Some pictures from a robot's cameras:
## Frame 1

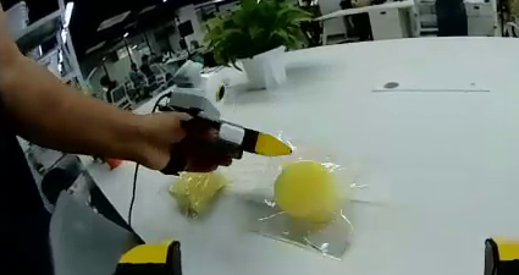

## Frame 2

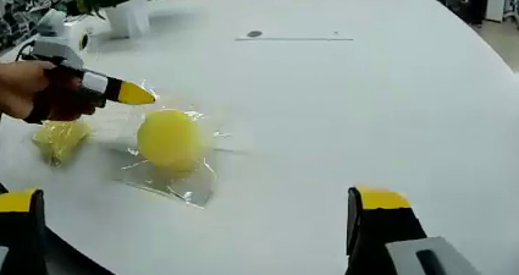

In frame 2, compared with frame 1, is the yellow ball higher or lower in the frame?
Higher.
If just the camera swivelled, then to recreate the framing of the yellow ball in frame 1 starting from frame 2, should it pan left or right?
Left.
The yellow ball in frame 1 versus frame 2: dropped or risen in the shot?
Dropped.
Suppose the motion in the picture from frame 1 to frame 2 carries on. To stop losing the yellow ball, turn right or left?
Left.
